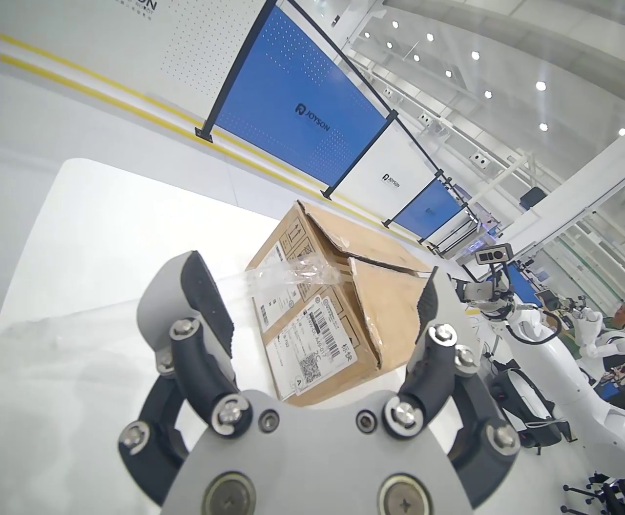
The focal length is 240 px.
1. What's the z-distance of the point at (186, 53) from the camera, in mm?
roughly 1469mm
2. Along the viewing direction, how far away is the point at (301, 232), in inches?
roughly 12.1in
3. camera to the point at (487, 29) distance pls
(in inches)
roughly 174.2in
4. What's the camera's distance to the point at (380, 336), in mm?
roughly 228mm
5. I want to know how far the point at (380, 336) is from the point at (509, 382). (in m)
roughly 2.827m
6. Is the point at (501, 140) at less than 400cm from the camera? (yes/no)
no
